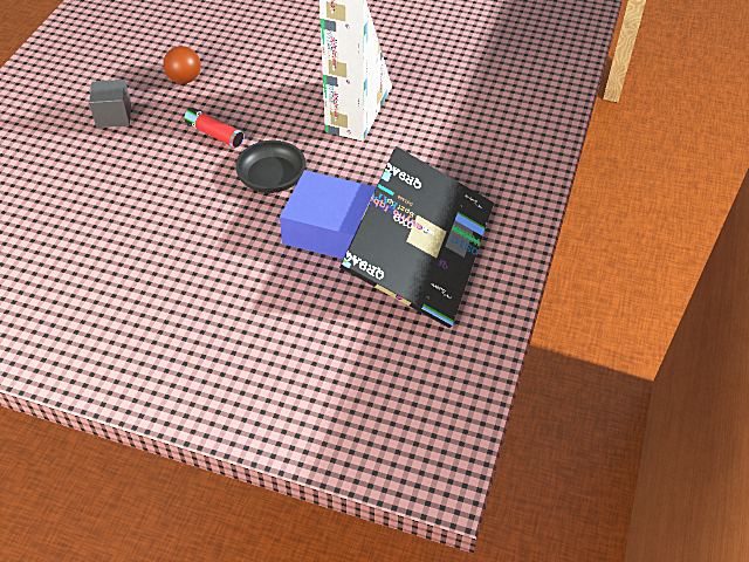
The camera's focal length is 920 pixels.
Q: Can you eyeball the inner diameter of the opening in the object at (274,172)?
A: about 63 mm
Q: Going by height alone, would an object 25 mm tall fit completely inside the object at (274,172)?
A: no
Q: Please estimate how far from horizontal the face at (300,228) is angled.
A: about 89 degrees
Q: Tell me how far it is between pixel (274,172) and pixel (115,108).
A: about 180 mm
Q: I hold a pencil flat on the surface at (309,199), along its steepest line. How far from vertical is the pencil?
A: about 90 degrees
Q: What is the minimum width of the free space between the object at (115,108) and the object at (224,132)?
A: about 58 mm
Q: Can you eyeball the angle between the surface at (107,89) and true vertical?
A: about 90 degrees
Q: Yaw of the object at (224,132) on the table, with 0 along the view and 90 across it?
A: about 56 degrees
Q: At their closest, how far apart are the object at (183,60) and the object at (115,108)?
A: about 46 mm
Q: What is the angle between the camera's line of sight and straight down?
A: about 39 degrees
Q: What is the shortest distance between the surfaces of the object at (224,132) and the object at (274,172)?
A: about 19 mm
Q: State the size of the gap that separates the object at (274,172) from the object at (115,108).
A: about 134 mm
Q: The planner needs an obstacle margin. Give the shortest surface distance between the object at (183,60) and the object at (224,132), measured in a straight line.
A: about 46 mm
